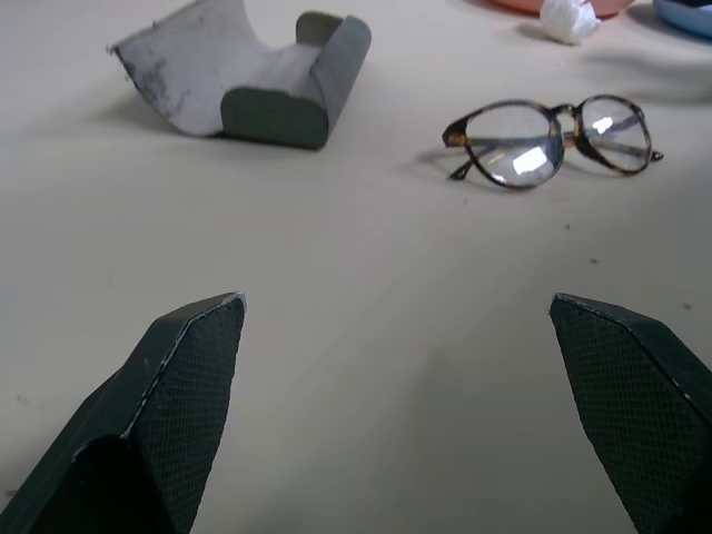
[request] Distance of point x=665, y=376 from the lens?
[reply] Approximately 6.4 centimetres
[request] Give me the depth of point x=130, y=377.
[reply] Approximately 6.3 centimetres
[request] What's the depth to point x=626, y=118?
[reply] Approximately 26.2 centimetres
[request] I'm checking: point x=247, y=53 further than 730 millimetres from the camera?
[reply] No
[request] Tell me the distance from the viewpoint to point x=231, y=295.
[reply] Approximately 9.3 centimetres
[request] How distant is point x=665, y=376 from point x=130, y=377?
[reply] Approximately 7.8 centimetres
